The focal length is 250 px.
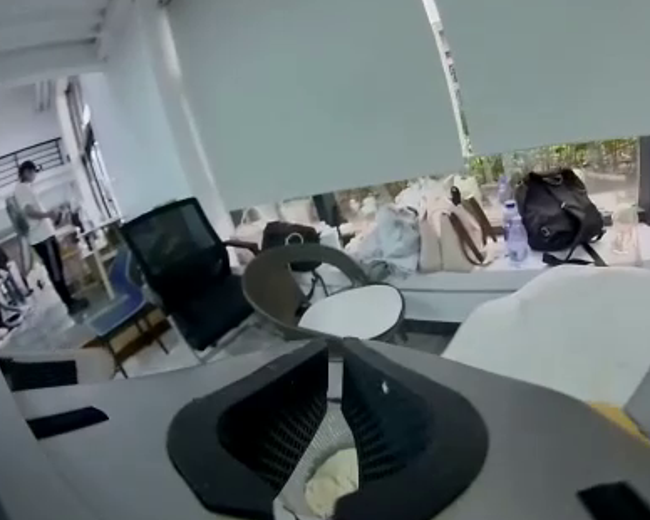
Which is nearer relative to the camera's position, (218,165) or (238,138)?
(238,138)

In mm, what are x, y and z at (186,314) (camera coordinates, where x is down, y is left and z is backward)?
(289, 693, -1199)

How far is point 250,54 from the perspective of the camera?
1.108 meters

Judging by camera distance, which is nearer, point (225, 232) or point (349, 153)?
point (349, 153)

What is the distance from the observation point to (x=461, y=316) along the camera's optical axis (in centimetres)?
106.2

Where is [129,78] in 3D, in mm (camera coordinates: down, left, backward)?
(-1456, 1680, -1487)

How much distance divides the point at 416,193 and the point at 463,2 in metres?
0.973

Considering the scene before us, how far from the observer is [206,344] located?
101.0cm

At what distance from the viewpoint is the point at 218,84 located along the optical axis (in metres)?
1.325

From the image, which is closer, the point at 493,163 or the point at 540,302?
the point at 540,302

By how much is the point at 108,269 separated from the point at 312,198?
2265mm

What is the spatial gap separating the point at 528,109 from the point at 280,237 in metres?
1.253

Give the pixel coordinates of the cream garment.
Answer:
(327, 478)

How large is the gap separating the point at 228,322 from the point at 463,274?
100.5 cm

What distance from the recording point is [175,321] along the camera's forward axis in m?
0.984

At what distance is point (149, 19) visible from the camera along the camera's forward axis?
117.4 cm

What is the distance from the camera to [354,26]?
79.9cm

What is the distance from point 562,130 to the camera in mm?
630
